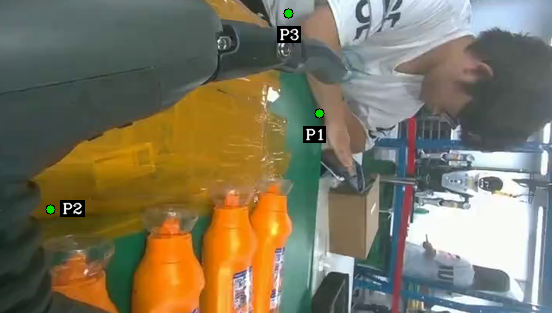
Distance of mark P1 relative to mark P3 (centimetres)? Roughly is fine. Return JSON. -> {"value_cm": 27}
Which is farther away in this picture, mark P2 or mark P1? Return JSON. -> {"value": "mark P1"}
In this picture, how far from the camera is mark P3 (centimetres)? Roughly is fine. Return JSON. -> {"value_cm": 80}
